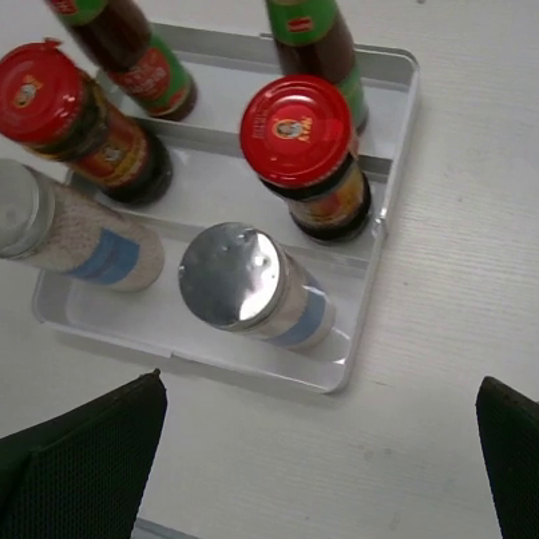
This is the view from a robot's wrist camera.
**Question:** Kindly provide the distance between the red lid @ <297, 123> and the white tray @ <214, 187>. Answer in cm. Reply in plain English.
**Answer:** Estimated: 17.4 cm.

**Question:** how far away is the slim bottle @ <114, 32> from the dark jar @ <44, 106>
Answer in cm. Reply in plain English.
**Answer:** Approximately 7.5 cm.

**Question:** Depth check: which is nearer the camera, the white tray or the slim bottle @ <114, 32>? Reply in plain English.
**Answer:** It's the slim bottle.

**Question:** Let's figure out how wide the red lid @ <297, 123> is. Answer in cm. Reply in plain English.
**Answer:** Around 6.5 cm, I'd say.

